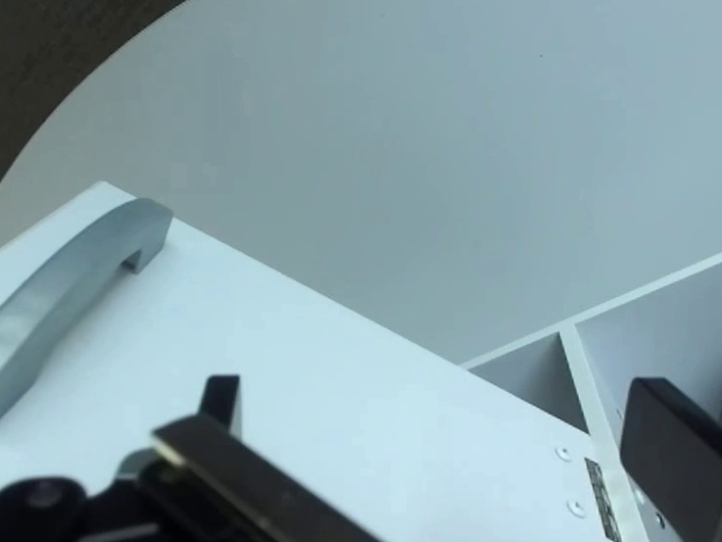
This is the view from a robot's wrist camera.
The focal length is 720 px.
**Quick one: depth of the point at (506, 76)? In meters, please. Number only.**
0.422

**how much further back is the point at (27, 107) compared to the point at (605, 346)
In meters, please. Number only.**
0.810

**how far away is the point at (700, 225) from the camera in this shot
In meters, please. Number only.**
0.438

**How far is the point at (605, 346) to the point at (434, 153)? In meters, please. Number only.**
0.149

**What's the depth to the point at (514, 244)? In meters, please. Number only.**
0.454

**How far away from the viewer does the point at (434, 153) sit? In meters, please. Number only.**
0.440

